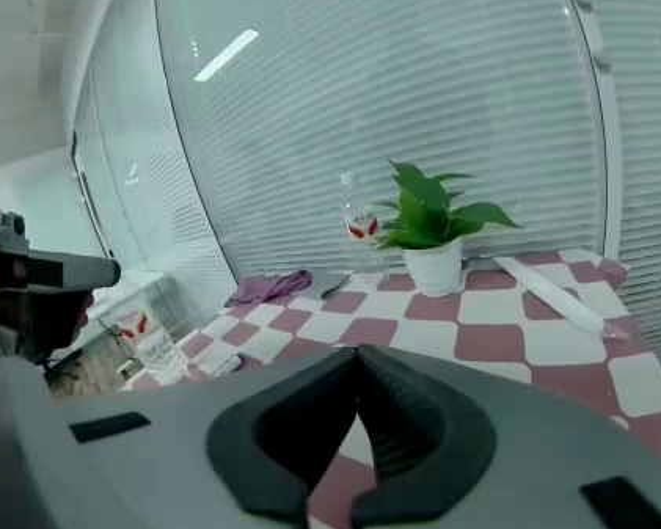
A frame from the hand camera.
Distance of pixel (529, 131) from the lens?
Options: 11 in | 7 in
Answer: 11 in
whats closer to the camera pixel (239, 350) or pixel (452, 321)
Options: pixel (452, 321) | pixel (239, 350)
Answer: pixel (452, 321)
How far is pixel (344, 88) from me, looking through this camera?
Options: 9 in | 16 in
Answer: 16 in
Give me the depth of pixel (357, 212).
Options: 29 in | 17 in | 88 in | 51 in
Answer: 17 in
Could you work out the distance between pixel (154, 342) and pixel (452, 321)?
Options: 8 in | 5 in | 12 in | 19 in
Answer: 19 in
